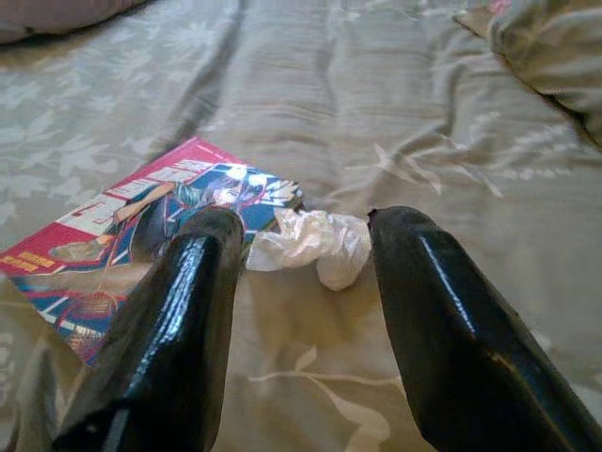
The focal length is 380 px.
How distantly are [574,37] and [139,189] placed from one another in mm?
486

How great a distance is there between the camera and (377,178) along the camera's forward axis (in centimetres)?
36.9

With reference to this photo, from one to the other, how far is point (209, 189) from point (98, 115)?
0.21m

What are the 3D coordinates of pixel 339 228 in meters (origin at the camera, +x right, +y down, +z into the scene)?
(0.027, 0.003, 0.281)

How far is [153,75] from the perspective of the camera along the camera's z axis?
50.2 centimetres

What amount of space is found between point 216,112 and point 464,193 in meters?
0.29

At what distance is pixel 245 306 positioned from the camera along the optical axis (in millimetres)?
280

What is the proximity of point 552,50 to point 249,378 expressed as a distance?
479mm

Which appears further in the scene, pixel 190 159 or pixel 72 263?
pixel 190 159

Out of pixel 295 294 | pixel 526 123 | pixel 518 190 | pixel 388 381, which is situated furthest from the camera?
pixel 526 123

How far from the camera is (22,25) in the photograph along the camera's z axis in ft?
1.79

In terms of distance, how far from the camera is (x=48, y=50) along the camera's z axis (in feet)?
1.83

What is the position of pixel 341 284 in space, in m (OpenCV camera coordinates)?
(0.029, 0.045, 0.283)

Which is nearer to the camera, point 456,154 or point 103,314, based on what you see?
point 103,314

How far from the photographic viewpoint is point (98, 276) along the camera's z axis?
285 millimetres

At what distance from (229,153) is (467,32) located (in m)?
0.42

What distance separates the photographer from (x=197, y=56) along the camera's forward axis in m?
0.53

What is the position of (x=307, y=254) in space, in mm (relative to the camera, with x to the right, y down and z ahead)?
(3, 21, 258)

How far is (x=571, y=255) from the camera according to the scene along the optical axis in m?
0.31

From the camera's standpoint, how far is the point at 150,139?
414 millimetres

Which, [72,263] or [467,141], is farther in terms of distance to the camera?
[467,141]

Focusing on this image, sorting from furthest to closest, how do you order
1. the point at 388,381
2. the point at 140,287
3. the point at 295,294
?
1. the point at 295,294
2. the point at 388,381
3. the point at 140,287

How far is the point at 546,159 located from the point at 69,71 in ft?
1.98
